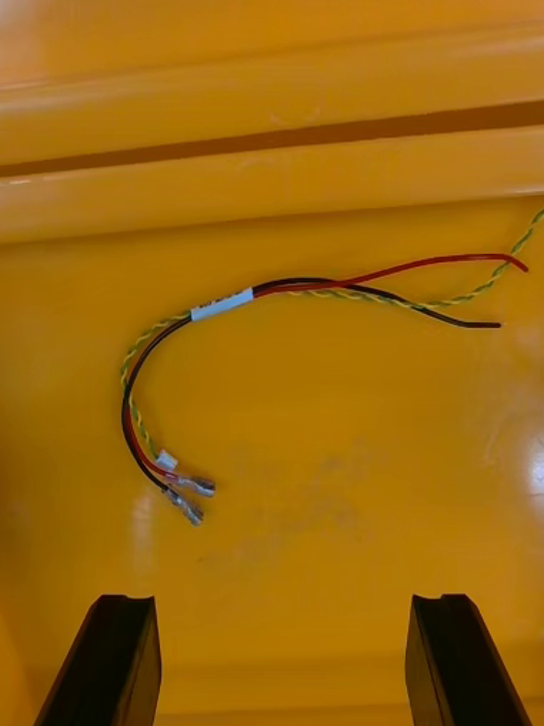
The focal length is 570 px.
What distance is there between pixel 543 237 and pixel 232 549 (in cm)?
18.1

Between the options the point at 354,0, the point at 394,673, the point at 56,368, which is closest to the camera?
the point at 354,0

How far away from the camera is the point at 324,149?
4.81 inches

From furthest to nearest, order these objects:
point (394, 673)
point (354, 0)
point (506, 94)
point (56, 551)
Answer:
point (394, 673)
point (56, 551)
point (354, 0)
point (506, 94)

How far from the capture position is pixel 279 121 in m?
0.121

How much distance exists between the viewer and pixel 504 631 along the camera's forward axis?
27.6 cm

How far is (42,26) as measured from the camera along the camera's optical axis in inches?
6.63

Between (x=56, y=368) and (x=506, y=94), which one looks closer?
(x=506, y=94)

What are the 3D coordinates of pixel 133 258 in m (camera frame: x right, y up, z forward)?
(-0.049, 0.037, 0.199)

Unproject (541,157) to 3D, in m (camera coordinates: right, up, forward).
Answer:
(0.061, 0.046, 0.123)

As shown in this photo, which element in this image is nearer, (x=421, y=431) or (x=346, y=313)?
(x=346, y=313)

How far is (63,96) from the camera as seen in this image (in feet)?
0.394

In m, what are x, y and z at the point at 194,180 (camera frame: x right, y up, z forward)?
(-0.017, 0.041, 0.126)

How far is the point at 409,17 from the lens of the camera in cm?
16.4

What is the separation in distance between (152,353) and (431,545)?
149 mm

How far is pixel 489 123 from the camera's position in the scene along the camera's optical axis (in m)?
0.122

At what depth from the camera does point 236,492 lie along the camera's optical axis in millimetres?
242

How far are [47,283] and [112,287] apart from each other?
2.3 centimetres

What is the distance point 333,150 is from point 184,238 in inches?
3.35

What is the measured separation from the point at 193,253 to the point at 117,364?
0.054m

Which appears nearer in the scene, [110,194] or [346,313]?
[110,194]

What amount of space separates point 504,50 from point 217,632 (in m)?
0.268

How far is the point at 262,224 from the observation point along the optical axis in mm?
192
